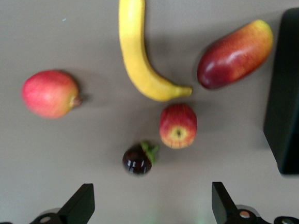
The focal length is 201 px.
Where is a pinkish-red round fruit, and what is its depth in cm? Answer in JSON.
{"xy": [50, 93], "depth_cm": 30.3}
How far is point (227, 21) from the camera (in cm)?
29.7
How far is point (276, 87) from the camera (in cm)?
32.1
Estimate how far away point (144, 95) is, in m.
0.363
